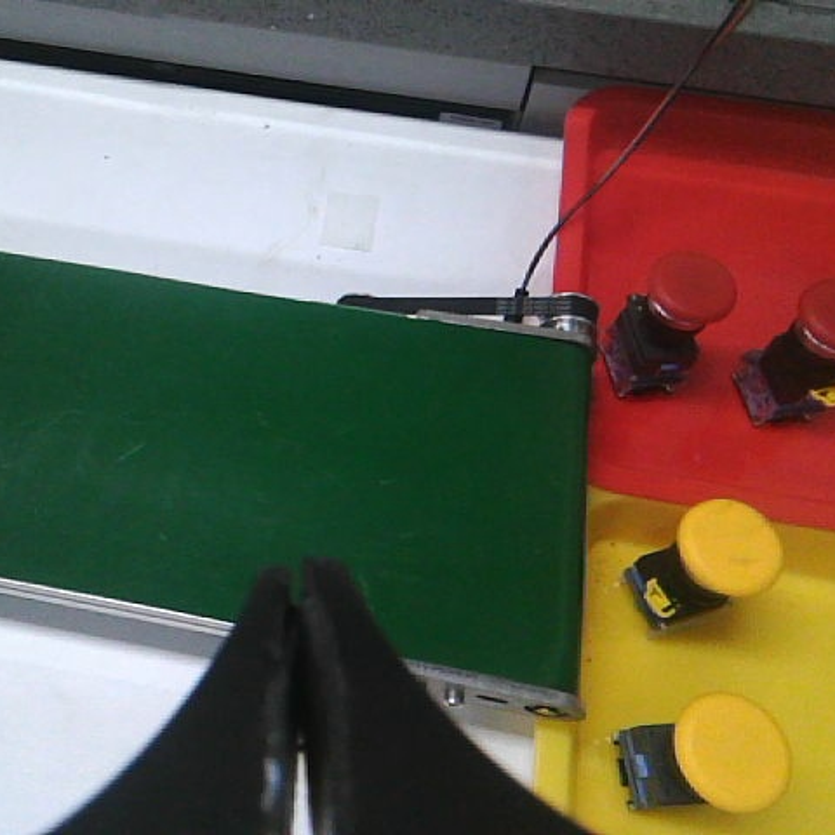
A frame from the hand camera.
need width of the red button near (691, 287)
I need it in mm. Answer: I'd say 35 mm.
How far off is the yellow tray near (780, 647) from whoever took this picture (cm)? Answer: Around 37.4 cm.
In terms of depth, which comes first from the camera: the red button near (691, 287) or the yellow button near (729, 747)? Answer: Should be the yellow button.
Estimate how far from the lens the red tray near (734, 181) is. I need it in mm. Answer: Close to 499 mm.
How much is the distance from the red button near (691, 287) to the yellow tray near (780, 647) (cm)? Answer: Roughly 16.0 cm.
